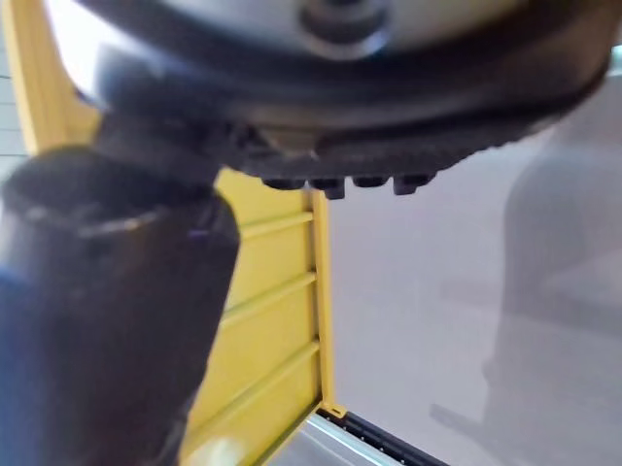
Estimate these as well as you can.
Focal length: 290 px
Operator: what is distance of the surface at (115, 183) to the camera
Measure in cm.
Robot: Estimated at 5 cm.
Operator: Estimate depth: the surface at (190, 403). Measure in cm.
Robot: It's 7 cm away.
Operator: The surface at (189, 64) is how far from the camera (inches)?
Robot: The camera is 2 in from the surface at (189, 64).
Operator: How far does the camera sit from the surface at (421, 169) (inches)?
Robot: Somewhere near 3 in.
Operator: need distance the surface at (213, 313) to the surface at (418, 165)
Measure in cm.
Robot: Just about 6 cm.
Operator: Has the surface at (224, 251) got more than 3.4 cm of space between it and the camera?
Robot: yes
